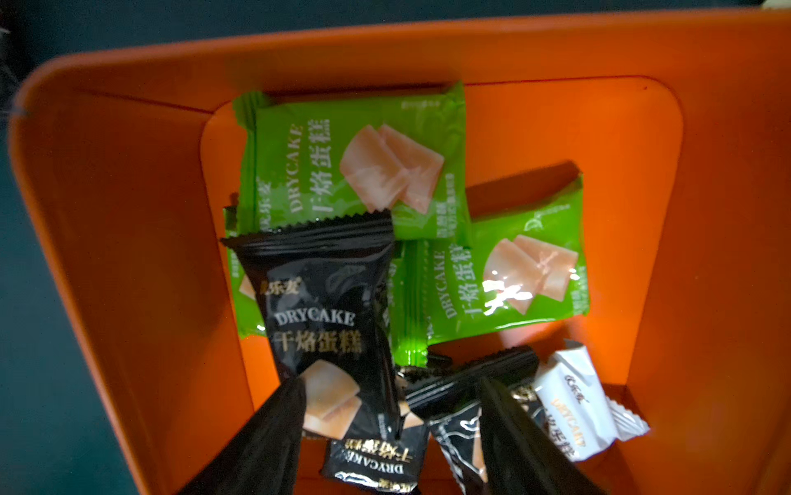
<question>Where should a robot be, right or left of the storage box at [129, 213], to pull it away from the side edge of the picture it's nearest?</question>
<answer>right</answer>
<question>Is a rightward sweep from the image centre the one that risks meeting the storage box at [129, 213]?</question>
<answer>no</answer>
